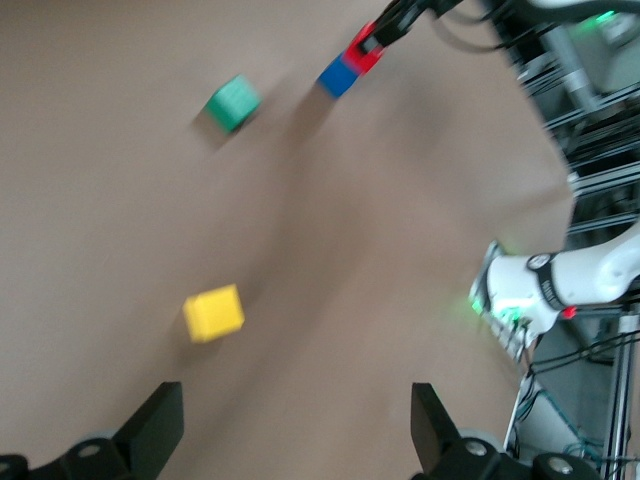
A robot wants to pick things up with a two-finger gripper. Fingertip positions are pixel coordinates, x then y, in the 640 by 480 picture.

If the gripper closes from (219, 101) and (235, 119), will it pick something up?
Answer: No

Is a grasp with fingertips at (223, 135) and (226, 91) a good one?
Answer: No

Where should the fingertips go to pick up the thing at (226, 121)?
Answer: [[212, 88], [246, 126]]

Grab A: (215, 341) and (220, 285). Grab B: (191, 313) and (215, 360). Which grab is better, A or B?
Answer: A

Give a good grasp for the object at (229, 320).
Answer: [[204, 288], [223, 336]]

